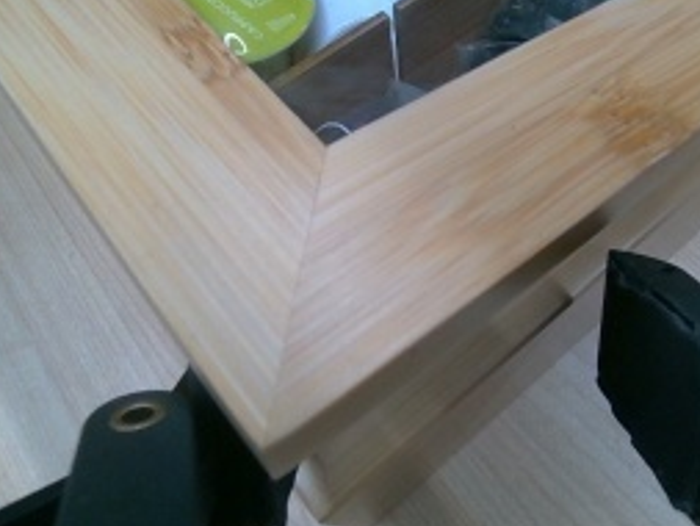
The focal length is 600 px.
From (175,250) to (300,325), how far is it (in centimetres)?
1.7

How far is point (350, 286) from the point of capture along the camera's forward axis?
6.6 cm

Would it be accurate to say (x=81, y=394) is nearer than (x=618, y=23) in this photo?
No

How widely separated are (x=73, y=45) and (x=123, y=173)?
24mm

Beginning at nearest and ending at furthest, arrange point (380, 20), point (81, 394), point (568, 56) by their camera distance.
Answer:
point (568, 56) → point (380, 20) → point (81, 394)

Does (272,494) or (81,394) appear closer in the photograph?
(272,494)

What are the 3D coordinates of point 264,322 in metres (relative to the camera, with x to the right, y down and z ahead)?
(-0.009, 0.006, 0.065)

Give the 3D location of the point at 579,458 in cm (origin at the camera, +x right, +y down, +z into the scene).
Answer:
(6.5, 5.5, 16.4)

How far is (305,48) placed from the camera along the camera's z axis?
0.16 metres

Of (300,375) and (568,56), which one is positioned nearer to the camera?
(300,375)

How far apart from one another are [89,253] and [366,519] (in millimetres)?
131

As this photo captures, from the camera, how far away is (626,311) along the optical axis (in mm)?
83

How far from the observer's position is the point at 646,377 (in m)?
0.08

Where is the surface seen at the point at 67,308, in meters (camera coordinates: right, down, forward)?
(-0.091, 0.015, 0.205)

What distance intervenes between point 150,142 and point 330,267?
0.03 meters

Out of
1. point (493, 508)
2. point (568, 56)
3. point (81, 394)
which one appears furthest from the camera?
point (81, 394)

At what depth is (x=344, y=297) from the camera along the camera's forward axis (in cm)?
6.6

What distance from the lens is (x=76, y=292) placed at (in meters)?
0.21

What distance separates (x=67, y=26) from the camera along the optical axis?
0.09 meters

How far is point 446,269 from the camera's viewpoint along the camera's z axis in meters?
0.07

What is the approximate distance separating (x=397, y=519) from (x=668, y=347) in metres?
0.11

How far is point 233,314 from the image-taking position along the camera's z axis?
0.214 feet

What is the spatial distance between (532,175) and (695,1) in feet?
0.15
